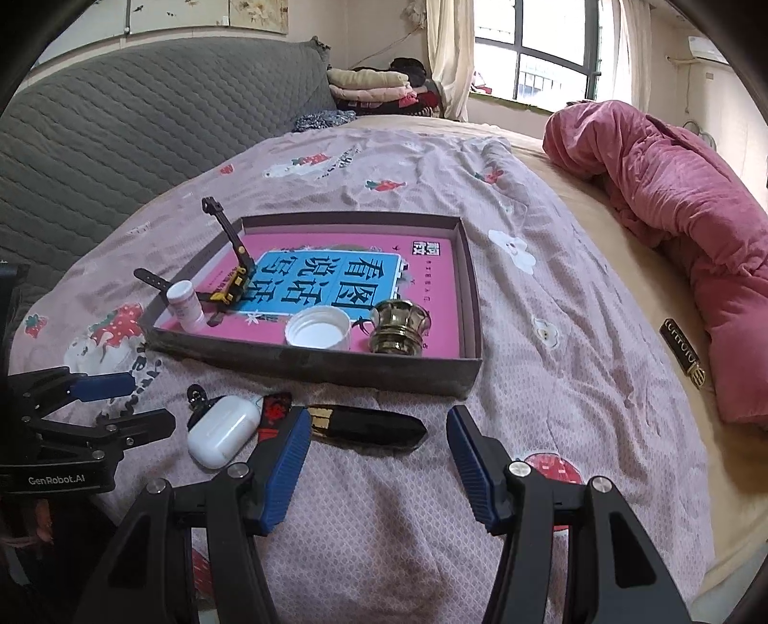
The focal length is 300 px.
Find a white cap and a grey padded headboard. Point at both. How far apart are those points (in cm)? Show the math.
White cap: at (318, 326), depth ≈ 22.8 cm
Grey padded headboard: at (187, 118), depth ≈ 57.7 cm
Difference in the image plane ≈ 87.4 cm
Depth difference = 57.7 − 22.8 = 34.9 cm
Total distance = √(difference in the image plane² + depth difference²) = √(87.4² + 34.9²) = 94.1 cm
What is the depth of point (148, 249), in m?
0.36
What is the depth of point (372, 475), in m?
0.17
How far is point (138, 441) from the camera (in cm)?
11.5
